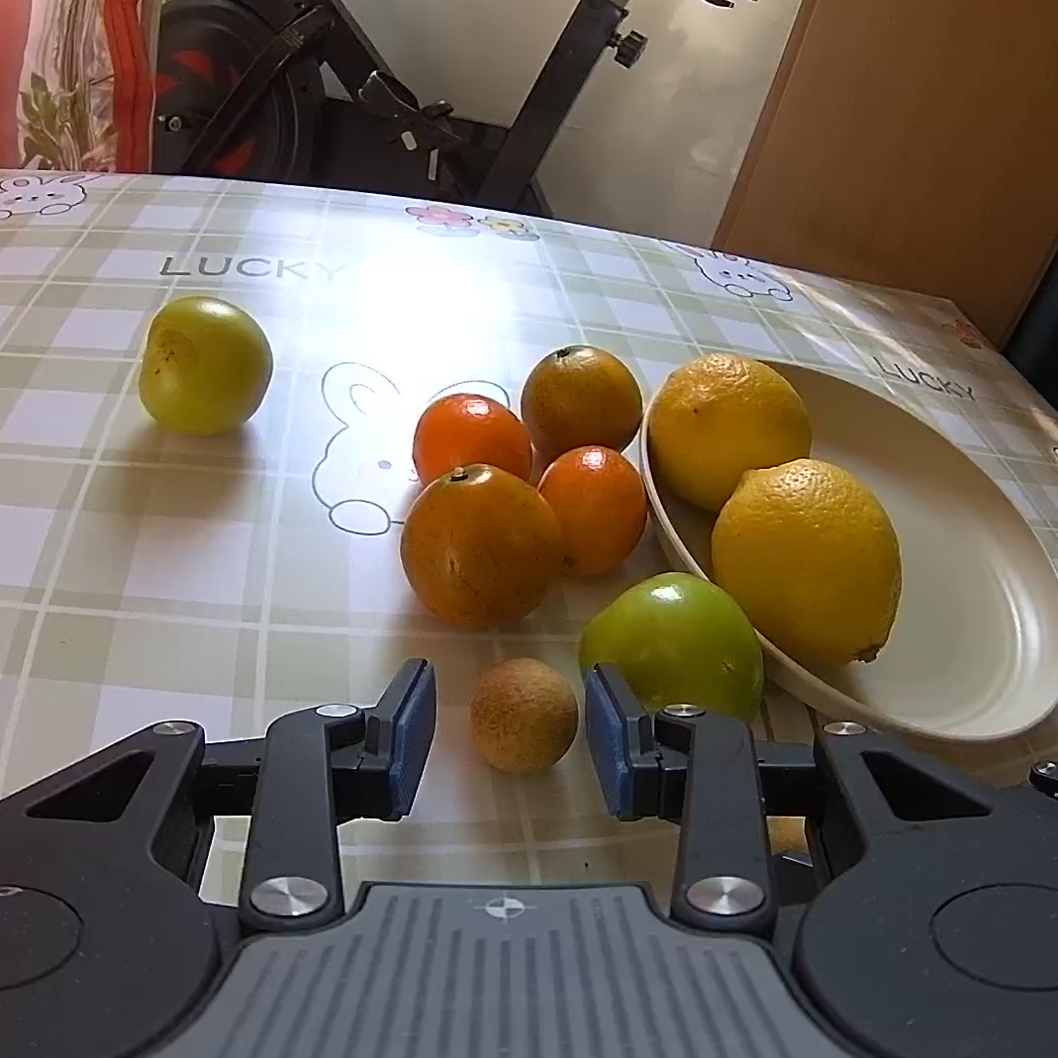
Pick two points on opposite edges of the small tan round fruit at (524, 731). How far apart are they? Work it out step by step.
True size: about 2.8 cm
Edges: (524, 657), (524, 775)
Size in the image = 775 - 657 = 118 px
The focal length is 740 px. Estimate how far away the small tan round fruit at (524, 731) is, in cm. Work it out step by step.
Depth = focal length * true size / size in the image = 740 * 2.8 / 118 = 17.6 cm
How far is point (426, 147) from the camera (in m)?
0.81
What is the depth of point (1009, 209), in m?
0.52
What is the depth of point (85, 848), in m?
0.06
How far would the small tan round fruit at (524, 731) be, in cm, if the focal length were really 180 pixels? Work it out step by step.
Depth = focal length * true size / size in the image = 180 * 2.8 / 118 = 4.3 cm
